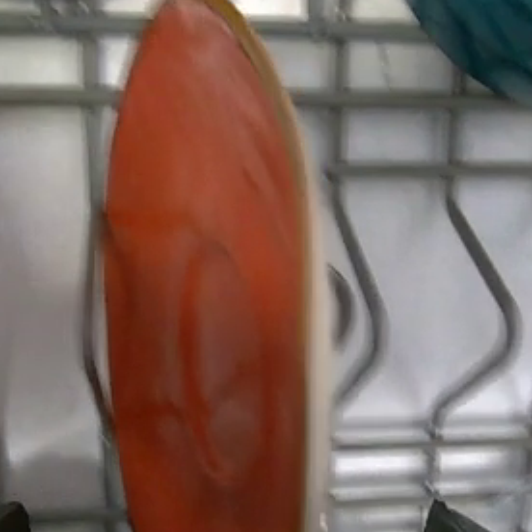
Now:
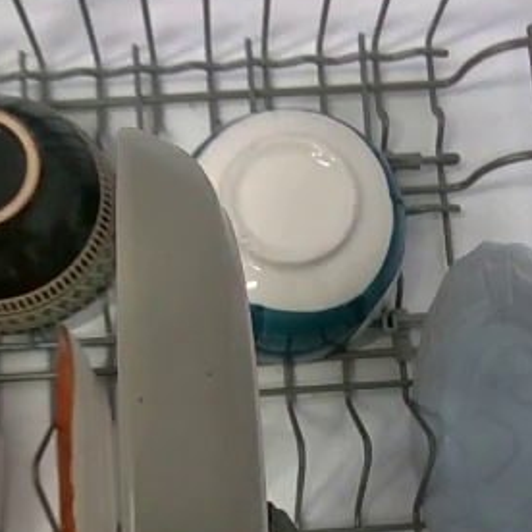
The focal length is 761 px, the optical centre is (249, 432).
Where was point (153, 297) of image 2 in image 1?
moved
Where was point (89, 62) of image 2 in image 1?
out of view
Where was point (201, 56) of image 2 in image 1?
out of view
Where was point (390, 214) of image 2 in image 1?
out of view
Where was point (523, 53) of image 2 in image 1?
out of view
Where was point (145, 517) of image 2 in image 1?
moved
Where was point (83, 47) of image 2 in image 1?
out of view
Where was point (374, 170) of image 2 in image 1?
out of view
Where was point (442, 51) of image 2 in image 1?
out of view
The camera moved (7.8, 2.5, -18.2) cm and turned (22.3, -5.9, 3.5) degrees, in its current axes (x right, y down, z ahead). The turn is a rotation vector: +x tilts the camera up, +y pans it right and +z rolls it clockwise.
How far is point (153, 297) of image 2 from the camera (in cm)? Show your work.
In image 1: it moved, so can't triangulate
Depth ≈ 9.3 cm
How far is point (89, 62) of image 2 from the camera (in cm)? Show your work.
In image 1: out of view, so can't triangulate
Depth ≈ 39.7 cm
